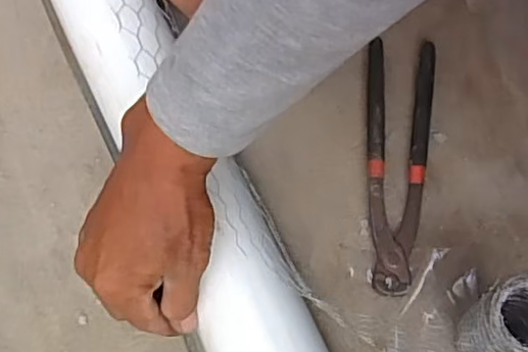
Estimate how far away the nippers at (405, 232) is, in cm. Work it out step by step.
Endpoints: (421, 42), (405, 292)
Actual span ~ 20.5 cm
Span in the image = sqrt((421 - 405)**2 + (292 - 42)**2) = 251 px
Focal length ~ 610 px
Depth = focal length * actual span / span in the image = 610 * 20.5 / 251 = 49.8 cm
